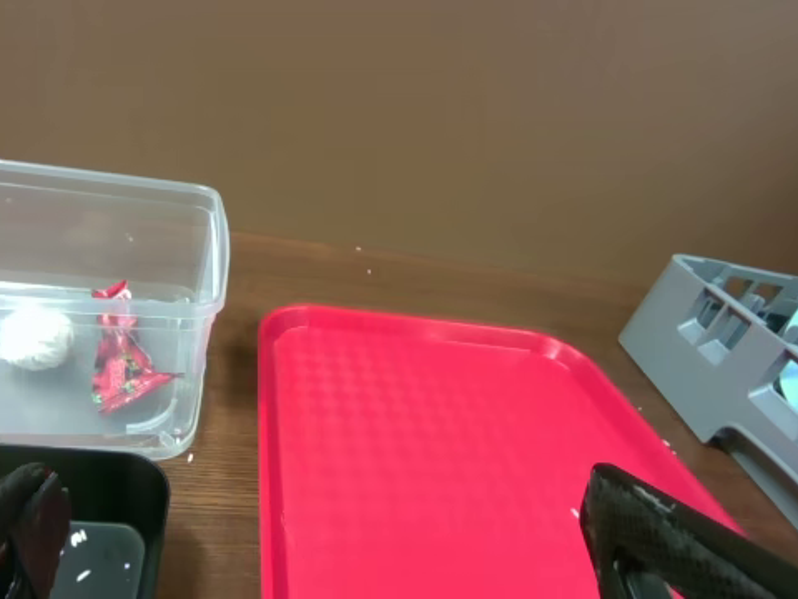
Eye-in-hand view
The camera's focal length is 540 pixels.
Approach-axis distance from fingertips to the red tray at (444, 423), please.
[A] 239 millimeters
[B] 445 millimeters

A

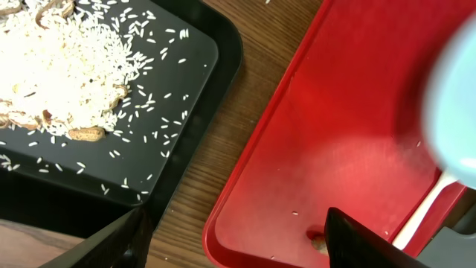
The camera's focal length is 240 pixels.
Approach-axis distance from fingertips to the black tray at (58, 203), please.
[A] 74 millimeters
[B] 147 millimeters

A

